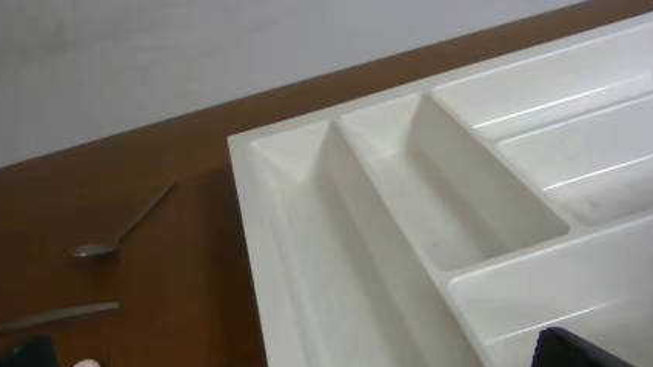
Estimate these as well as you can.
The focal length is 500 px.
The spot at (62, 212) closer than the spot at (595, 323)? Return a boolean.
false

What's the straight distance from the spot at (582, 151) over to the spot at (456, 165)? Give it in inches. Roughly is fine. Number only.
4

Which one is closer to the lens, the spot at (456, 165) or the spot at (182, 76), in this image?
spot at (456, 165)

